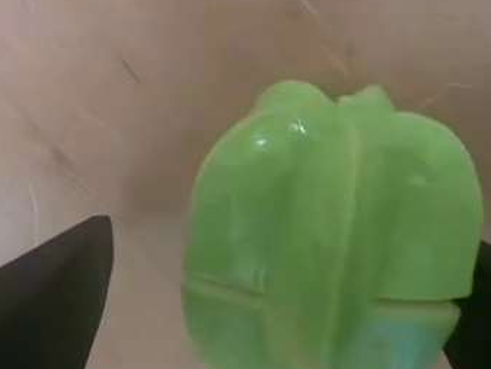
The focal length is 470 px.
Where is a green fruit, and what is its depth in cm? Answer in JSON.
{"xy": [332, 247], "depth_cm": 7.1}
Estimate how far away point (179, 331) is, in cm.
12.4
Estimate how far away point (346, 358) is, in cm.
7.8
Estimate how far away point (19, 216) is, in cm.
11.6
